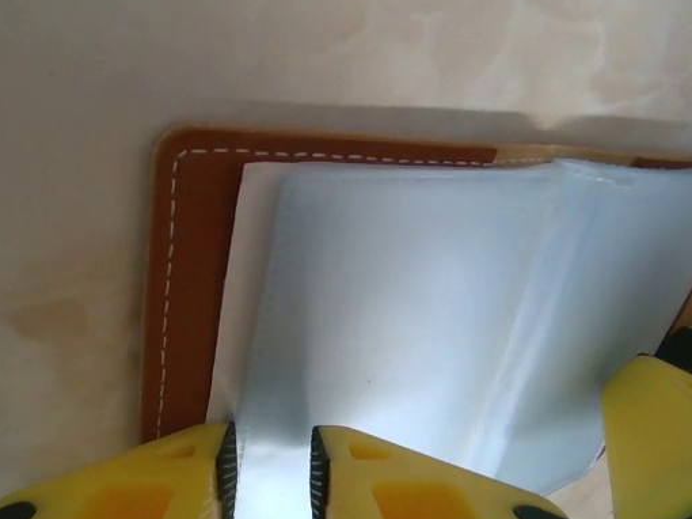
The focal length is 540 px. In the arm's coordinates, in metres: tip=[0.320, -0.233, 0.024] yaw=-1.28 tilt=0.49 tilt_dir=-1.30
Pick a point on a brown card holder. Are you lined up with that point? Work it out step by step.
Brown card holder: at (200, 162)
Going straight down, the gripper lands at: (275, 449)
Gap right in the picture ≈ -0.009 m
Gap up in the picture ≈ 0.052 m
Picture right, in the arm's axes = (cos(yaw), sin(yaw)) = (cos(-1.28), sin(-1.28)) = (0.287, -0.958)
Picture up, in the arm's axes = (-sin(yaw), cos(yaw)) = (0.958, 0.287)
Move = gap right × picture right + gap up × picture up = -0.009 × (0.287, -0.958) + 0.052 × (0.958, 0.287) = (0.047, 0.024) m
Target = tip + move = (0.320, -0.233) + (0.047, 0.024) = (0.367, -0.209) m
Length of the move = √(0.047² + 0.024²) = 0.053 m
Lined up (within 0.02 m)? 0.053 ≥ 0.02, so no
